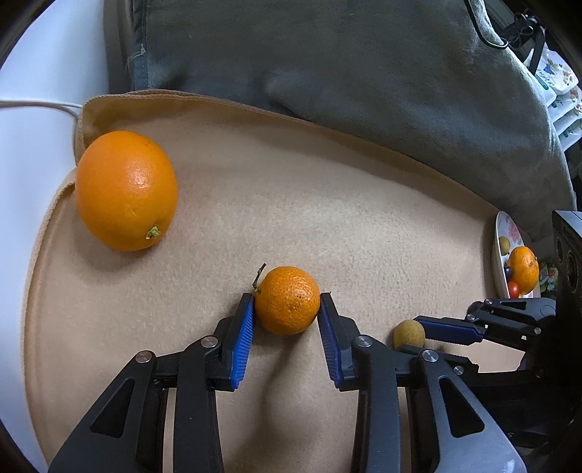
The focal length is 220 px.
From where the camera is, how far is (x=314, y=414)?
0.362ft

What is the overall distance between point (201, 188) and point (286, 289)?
9.5 cm

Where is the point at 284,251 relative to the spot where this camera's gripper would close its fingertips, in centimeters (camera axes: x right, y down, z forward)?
(-0.4, -2.8, 1.6)

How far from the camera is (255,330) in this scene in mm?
123

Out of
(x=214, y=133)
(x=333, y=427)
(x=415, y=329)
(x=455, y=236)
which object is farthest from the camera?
(x=455, y=236)

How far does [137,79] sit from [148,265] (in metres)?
0.157

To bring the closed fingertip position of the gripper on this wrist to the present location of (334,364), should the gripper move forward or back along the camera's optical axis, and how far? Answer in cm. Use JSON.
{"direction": "back", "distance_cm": 6.0}

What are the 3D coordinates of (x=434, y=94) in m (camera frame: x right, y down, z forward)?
(0.115, -0.117, 0.121)

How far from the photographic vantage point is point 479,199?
8.76 inches

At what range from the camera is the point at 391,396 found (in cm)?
4.7

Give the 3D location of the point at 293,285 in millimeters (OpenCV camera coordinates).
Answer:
(1, 22, 108)

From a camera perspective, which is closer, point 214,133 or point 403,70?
point 403,70

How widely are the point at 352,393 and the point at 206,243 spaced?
0.140 m

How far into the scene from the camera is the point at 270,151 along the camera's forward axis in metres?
0.171

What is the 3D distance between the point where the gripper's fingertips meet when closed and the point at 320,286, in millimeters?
24

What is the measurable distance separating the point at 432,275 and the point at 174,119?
265 millimetres

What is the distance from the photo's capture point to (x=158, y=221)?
10.2cm

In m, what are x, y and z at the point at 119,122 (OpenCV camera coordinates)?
(-0.143, -0.099, 0.125)

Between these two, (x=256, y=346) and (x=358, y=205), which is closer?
(x=256, y=346)

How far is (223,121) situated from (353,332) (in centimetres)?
17.8

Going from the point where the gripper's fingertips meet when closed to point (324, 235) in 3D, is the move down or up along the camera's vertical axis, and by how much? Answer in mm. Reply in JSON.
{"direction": "up", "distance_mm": 39}

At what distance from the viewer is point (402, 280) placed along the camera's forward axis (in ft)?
0.533

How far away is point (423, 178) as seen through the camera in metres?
0.211

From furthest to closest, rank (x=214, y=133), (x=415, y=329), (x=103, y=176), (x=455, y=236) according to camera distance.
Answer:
(x=455, y=236)
(x=214, y=133)
(x=415, y=329)
(x=103, y=176)

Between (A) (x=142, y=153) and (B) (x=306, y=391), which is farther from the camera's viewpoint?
(B) (x=306, y=391)

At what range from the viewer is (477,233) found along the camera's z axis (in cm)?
21.7

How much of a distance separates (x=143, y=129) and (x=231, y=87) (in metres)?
0.083
